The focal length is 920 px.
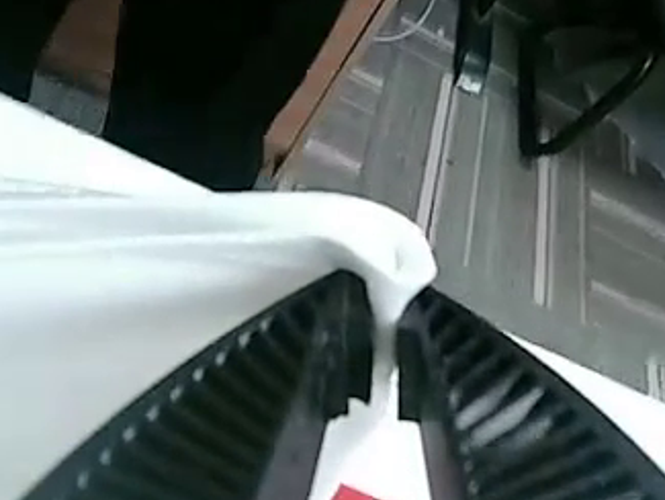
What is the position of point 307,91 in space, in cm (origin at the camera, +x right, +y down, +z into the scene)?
(-3.6, -23.0, 133.6)

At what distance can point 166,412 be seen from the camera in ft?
0.35

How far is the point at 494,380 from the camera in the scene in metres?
0.11

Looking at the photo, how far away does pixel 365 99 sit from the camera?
5.367 ft

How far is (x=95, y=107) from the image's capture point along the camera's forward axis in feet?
4.43

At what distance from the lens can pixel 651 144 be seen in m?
1.90

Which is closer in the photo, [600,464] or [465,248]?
[600,464]

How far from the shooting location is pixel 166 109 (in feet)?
2.81

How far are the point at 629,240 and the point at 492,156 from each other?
1.015 feet

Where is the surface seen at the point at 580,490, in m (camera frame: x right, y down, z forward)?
(0.024, 0.023, 0.091)

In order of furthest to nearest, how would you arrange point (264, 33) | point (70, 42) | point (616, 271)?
1. point (616, 271)
2. point (70, 42)
3. point (264, 33)

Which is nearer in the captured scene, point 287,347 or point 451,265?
point 287,347

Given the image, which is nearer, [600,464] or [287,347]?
[600,464]

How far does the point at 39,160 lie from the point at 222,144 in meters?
0.48

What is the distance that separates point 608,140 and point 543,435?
1.88 m

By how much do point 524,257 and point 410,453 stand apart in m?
1.20

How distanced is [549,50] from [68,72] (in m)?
1.03

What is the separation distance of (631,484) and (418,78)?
1.69m

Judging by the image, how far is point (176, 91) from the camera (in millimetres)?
837

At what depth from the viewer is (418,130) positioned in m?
1.65

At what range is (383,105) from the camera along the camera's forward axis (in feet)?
5.41

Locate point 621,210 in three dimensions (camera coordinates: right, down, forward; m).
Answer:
(0.562, -0.076, 1.756)

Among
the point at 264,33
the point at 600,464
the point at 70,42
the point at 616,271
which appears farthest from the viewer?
the point at 616,271
